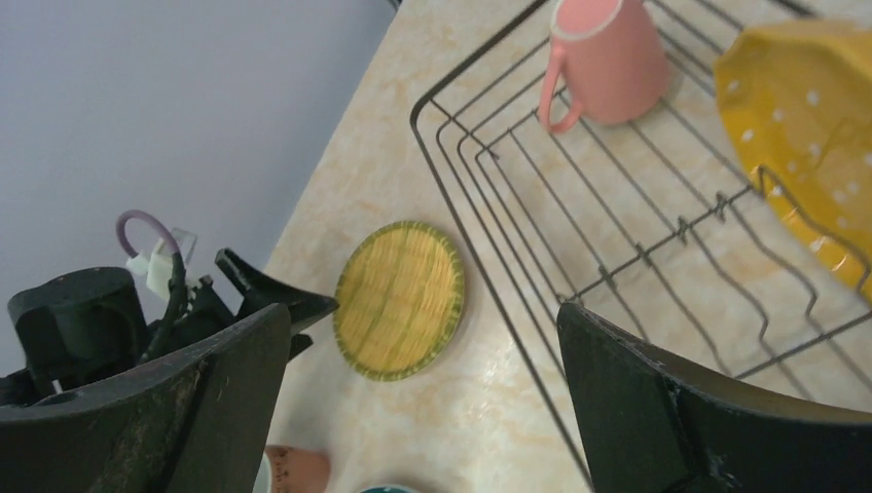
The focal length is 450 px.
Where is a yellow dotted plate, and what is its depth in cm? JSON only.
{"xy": [401, 281], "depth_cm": 50.6}
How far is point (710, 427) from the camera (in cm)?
6.9
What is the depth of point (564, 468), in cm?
36.1
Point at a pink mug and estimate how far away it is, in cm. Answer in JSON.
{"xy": [610, 62], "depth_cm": 34.8}
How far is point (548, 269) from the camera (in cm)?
42.2
